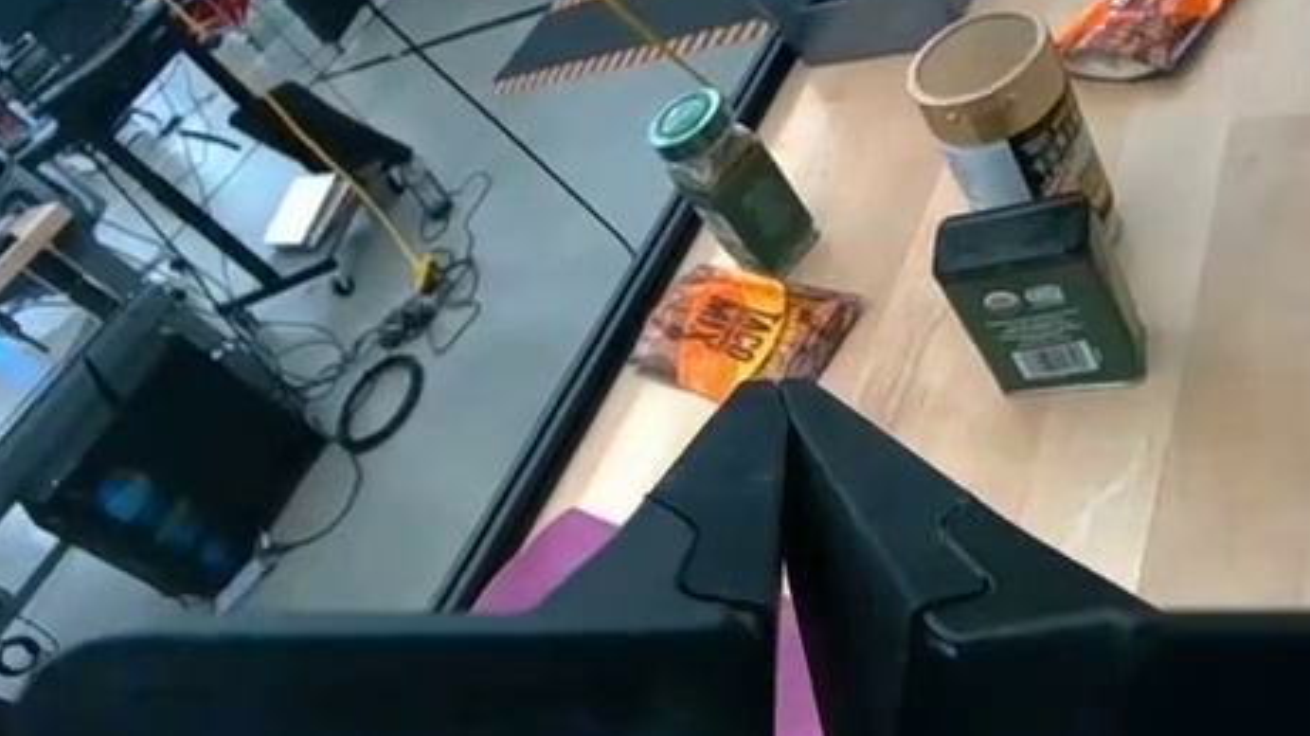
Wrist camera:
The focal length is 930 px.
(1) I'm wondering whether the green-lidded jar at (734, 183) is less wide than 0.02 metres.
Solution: no
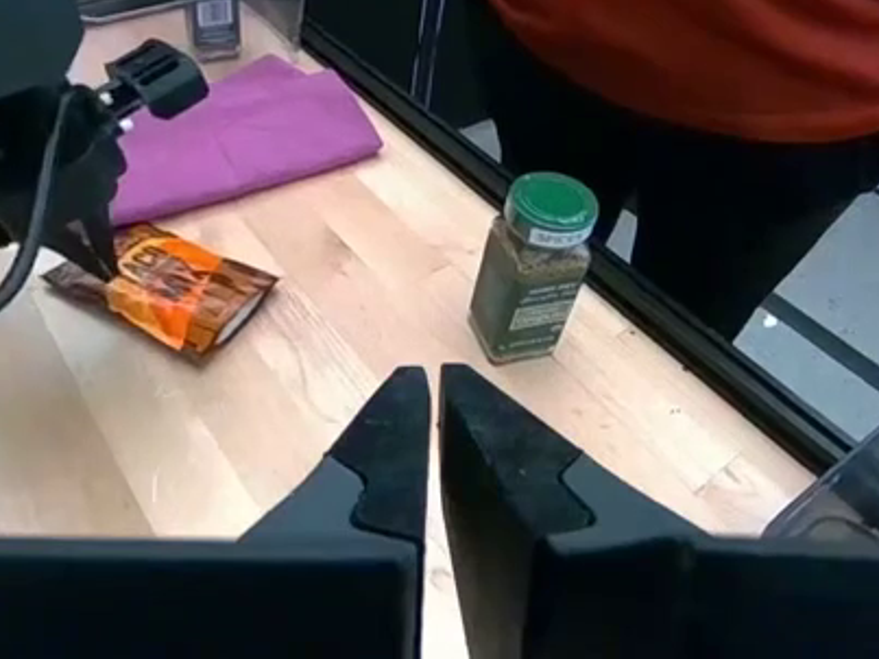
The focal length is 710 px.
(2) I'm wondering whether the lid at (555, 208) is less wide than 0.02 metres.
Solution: no
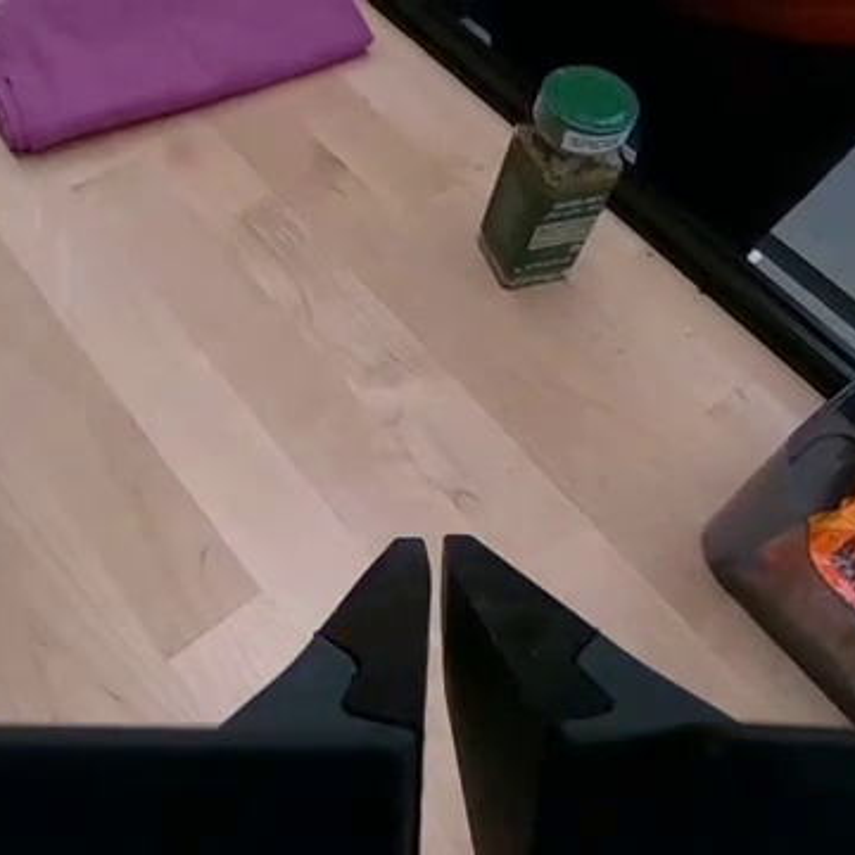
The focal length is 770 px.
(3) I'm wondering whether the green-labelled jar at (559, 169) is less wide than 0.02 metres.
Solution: no
